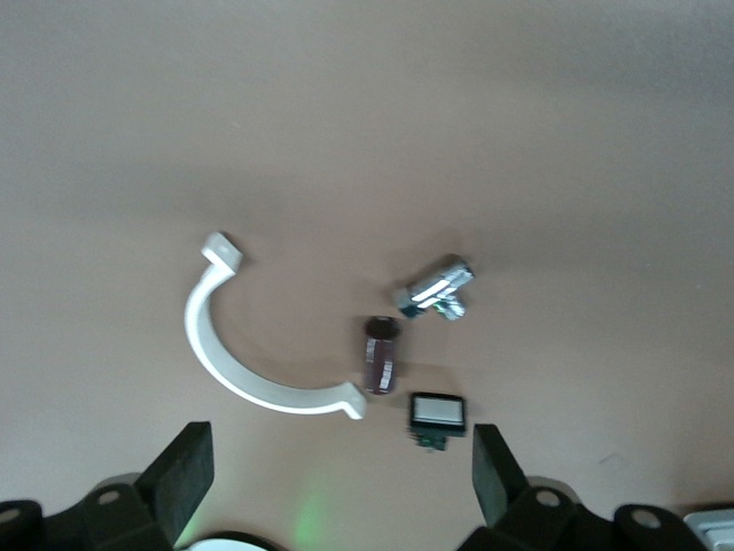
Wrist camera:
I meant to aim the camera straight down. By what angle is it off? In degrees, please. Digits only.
32
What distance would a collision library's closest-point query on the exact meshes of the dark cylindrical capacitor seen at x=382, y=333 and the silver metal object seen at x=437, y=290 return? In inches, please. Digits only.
0.9
